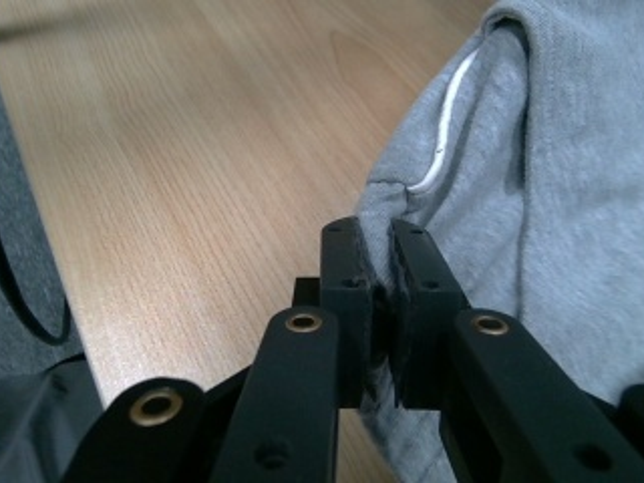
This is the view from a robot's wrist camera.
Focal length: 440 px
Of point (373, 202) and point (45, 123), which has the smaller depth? The nearer one is point (373, 202).
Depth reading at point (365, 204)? I'd say 13.8 cm.
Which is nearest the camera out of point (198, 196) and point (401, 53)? Point (198, 196) is the nearer one.
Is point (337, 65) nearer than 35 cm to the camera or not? yes
